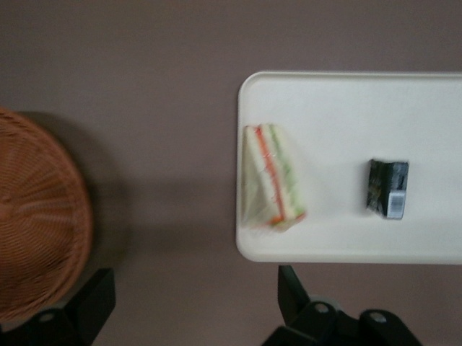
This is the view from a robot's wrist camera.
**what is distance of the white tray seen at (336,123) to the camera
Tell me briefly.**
Close to 15.3in.

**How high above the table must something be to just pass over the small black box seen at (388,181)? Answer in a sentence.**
It reaches 2.3in.

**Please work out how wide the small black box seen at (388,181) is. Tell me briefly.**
Around 1.9in, I'd say.

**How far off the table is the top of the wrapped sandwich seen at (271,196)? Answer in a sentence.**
Its top is 1.0in up.

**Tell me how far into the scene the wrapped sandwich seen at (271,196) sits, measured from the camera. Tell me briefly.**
About 15.1in from the camera.

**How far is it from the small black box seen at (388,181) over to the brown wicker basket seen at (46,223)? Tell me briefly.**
18.5in

